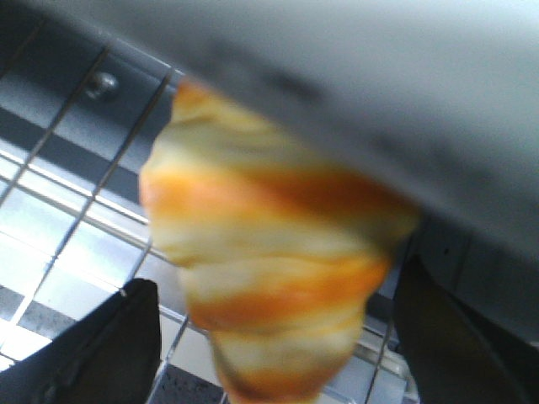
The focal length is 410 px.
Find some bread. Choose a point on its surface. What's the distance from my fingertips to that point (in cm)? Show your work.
Where the fingertips would meet: at (277, 305), depth ≈ 11.7 cm
Bread: at (280, 237), depth ≈ 10.1 cm
Forward = object depth - fingertip depth = 10.1 - 11.7 = -1.6 cm
Right of the fingertips ≈ 0.0 cm
Down from the fingertips ≈ -2.1 cm
Straight-line distance = √(forward² + right² + down²) = √((-1.6)² + 0.0² + (-2.1)²) = 2.6 cm
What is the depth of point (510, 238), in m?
0.09
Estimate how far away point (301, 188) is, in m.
0.10
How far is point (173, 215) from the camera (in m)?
0.10
